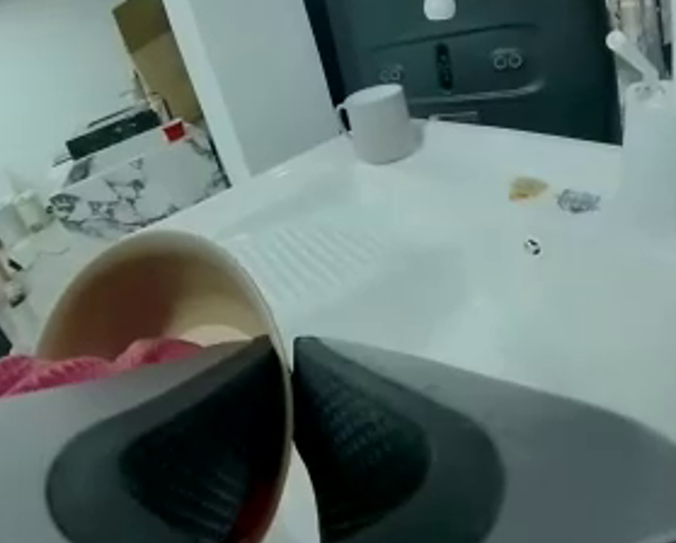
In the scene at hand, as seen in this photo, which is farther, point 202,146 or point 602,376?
point 202,146

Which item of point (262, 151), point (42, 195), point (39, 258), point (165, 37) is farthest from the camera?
point (42, 195)

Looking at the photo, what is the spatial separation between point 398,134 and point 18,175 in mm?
4361

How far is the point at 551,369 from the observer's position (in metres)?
0.368

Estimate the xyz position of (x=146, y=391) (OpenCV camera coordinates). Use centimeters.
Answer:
(-4.1, 2.9, 7.7)

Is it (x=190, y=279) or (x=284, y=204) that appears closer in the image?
(x=190, y=279)

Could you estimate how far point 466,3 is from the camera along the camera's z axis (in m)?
0.509

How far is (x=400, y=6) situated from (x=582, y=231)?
538 mm

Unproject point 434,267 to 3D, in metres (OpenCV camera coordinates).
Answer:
(0.108, -0.002, 0.418)

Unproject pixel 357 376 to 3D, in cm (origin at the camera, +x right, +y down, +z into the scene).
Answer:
(0.5, 2.7, 9.7)

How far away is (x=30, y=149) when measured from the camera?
115.86 inches

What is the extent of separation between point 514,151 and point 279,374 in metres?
0.398

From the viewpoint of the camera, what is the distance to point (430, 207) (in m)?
0.441

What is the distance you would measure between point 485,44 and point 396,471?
2.206 ft

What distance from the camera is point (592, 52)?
1.582 feet

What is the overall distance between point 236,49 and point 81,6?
383.7cm

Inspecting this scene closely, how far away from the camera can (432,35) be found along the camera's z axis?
0.579 meters

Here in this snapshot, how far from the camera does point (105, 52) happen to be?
9.516ft

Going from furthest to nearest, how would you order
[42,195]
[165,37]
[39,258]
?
[42,195]
[39,258]
[165,37]

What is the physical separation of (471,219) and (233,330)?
1.058ft

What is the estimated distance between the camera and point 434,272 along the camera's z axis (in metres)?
0.418

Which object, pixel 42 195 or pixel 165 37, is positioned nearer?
pixel 165 37

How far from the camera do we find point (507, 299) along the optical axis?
400mm
